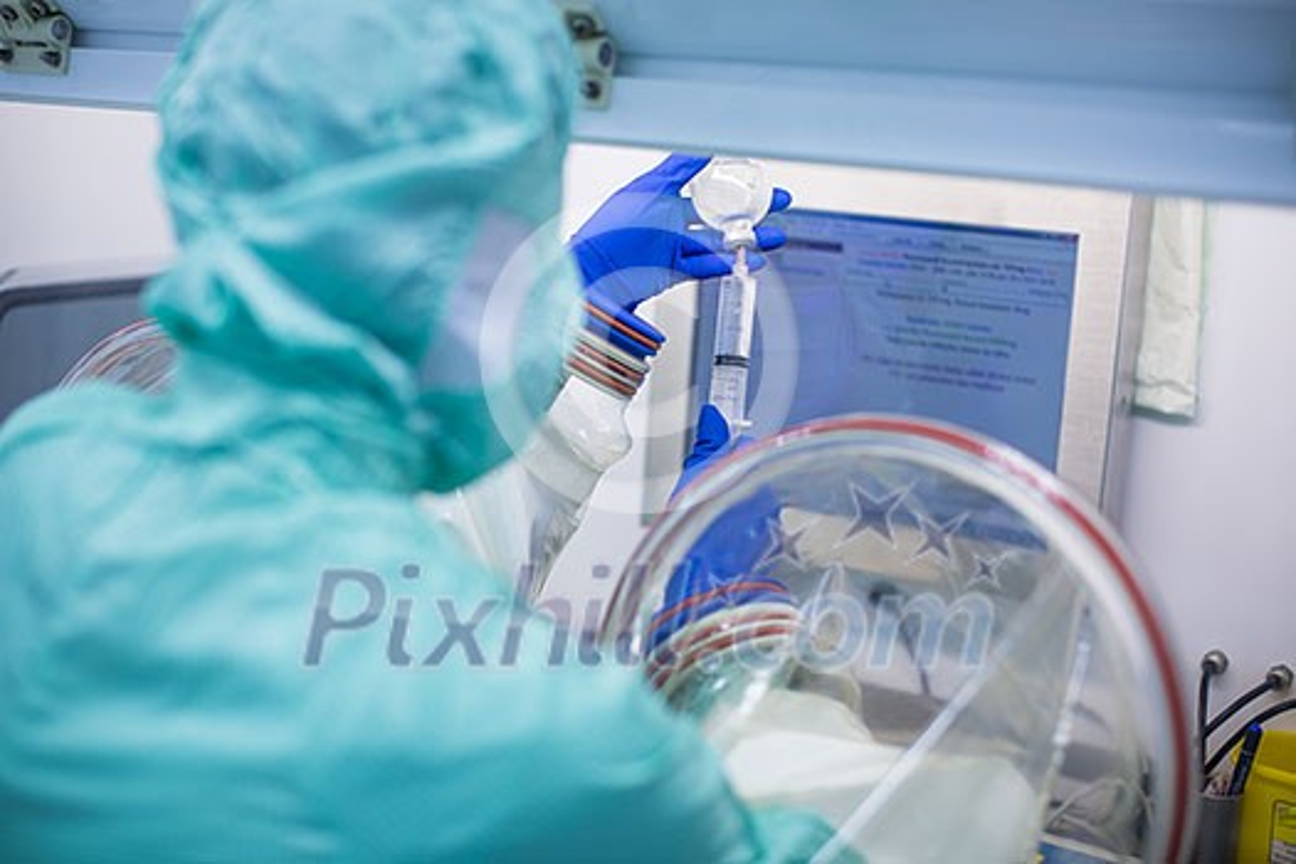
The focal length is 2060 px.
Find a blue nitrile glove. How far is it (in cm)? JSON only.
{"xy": [657, 243], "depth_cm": 128.6}
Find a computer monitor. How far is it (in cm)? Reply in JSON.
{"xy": [936, 317], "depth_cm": 174.0}
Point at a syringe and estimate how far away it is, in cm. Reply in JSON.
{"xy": [734, 344], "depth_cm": 132.4}
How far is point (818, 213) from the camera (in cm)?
178.4
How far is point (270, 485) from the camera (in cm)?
86.6
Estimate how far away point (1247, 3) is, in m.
0.891
